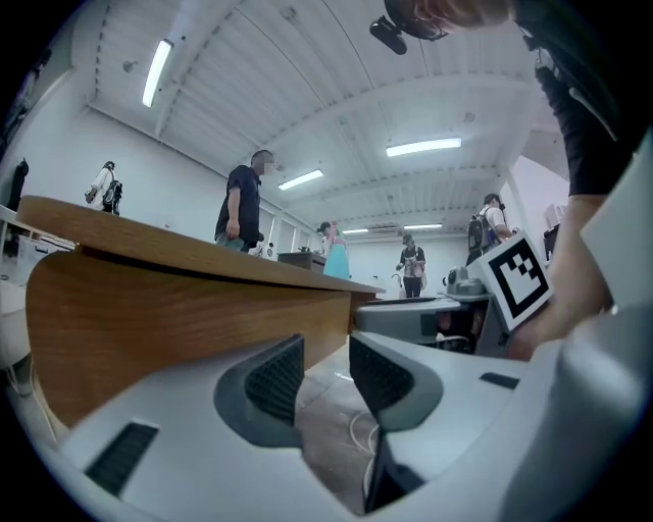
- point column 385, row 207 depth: 407 cm
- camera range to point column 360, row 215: 475 cm
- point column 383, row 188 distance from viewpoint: 304 cm
